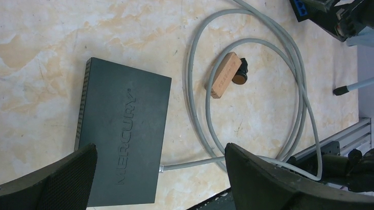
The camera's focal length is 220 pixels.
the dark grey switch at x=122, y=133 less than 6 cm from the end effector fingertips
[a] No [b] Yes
[a]
